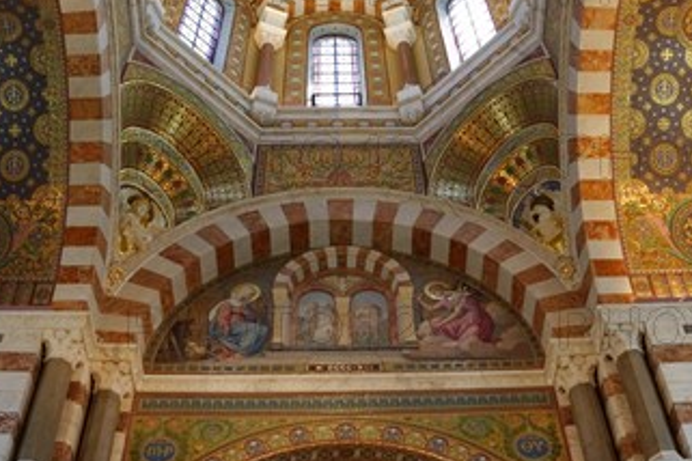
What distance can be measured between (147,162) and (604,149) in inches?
211

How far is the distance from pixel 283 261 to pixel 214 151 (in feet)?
5.57

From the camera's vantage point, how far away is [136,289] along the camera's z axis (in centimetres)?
1142

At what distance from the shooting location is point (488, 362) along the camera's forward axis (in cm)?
1123

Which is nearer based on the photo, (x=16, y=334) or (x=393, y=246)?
(x=16, y=334)

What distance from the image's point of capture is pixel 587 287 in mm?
11050

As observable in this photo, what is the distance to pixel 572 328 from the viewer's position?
11032 mm

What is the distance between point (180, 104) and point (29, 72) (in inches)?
88.7

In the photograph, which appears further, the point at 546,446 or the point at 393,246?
the point at 393,246

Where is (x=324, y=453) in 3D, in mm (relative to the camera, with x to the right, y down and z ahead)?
(-205, 2120, 10272)

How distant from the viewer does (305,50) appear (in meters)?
15.6

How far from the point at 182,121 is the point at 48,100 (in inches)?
85.7

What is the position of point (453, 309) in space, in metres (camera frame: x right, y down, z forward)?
(1.19, 0.87, 11.91)

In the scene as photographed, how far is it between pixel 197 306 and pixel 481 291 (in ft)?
10.4

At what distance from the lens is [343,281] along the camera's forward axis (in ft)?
40.5

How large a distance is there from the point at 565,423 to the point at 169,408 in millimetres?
3864

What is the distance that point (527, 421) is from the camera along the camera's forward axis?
34.6 feet

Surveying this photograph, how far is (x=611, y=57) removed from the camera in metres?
11.2

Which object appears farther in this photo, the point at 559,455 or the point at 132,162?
the point at 132,162

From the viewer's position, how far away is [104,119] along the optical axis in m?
11.2

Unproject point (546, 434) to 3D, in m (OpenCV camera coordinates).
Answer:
(1.93, 1.96, 10.43)
